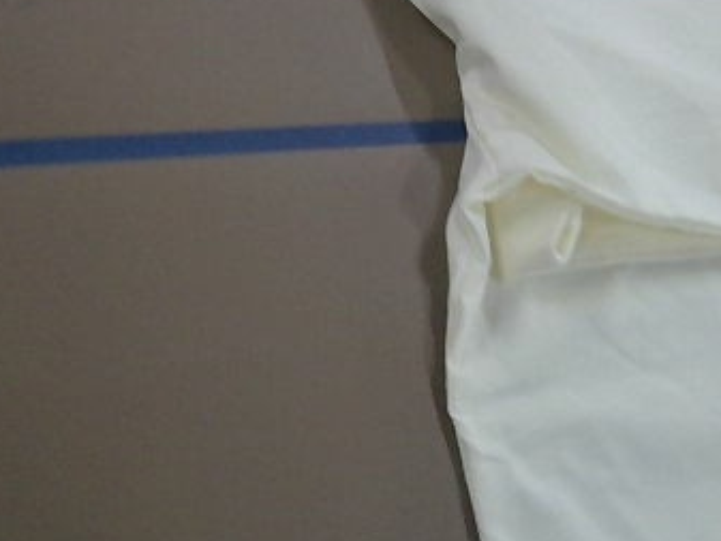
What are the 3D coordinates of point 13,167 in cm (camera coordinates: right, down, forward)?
(-11.5, -3.4, 32.9)

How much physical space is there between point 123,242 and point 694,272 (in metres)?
0.222

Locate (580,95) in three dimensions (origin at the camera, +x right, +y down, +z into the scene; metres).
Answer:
(0.089, -0.071, 0.397)

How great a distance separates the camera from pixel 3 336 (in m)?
0.311

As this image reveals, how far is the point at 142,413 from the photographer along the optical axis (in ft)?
1.040

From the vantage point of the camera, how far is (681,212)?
0.392 meters

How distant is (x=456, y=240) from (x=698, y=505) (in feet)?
0.428

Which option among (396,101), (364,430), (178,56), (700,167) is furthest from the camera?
(700,167)

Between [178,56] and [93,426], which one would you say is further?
[178,56]

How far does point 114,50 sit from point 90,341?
107 mm

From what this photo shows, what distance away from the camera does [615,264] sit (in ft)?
1.264

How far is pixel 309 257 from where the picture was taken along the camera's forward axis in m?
0.351

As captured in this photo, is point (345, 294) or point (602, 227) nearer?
point (345, 294)

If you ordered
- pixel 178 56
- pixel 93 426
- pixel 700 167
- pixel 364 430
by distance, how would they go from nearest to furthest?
1. pixel 93 426
2. pixel 364 430
3. pixel 178 56
4. pixel 700 167

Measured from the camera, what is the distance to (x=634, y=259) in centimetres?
38.6

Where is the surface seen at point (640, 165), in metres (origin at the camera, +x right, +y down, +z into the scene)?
(0.113, -0.042, 0.400)

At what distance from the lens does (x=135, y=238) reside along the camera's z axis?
33.4 centimetres

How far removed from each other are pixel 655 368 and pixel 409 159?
0.122 m

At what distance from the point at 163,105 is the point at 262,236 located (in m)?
0.059

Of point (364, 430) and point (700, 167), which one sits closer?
point (364, 430)

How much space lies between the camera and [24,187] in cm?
32.8

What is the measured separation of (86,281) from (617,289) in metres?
0.196

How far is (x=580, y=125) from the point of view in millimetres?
386
